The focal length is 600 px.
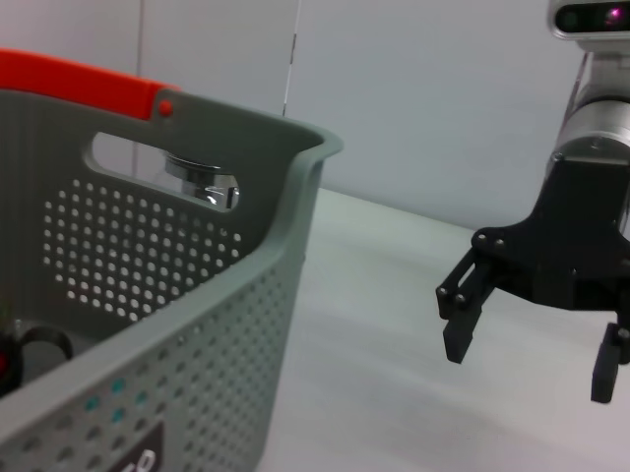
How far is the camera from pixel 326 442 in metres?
0.372

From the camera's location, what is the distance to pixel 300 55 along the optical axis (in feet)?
2.840

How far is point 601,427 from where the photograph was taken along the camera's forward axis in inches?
17.17

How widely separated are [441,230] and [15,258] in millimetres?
536

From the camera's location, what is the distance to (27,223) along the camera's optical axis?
1.319 ft

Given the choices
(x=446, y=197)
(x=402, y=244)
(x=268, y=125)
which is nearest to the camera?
(x=268, y=125)

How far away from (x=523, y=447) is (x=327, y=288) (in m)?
0.230

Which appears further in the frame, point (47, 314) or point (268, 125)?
point (47, 314)

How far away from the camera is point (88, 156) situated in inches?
15.11

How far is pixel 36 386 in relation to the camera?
0.143 metres

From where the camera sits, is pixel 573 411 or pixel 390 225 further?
pixel 390 225

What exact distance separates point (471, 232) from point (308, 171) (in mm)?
597

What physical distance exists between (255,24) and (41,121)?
1.342 ft

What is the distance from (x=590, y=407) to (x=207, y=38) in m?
0.498

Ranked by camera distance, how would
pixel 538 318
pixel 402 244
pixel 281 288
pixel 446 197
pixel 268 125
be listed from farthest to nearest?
pixel 446 197 → pixel 402 244 → pixel 538 318 → pixel 268 125 → pixel 281 288

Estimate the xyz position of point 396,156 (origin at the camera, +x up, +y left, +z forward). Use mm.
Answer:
(118, -124, 851)

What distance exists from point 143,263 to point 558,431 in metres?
0.308

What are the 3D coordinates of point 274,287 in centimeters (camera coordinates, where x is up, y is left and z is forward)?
(-2.2, 1.5, 26.9)

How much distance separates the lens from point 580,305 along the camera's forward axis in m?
0.328

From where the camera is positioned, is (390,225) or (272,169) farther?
(390,225)

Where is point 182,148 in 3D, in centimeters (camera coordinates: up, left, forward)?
(5.4, 7.4, 35.5)

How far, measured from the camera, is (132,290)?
0.396m

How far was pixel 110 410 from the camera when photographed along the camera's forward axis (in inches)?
6.83
